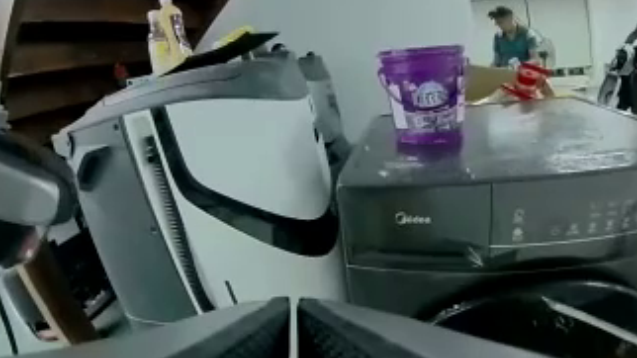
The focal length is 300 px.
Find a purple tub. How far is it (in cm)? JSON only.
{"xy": [424, 93], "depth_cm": 51.4}
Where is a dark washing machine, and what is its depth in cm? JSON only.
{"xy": [550, 254], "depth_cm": 32.8}
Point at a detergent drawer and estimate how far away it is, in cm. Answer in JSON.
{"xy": [410, 224], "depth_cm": 40.5}
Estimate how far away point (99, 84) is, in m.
1.567
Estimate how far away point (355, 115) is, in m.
1.855
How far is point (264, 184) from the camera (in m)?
0.654
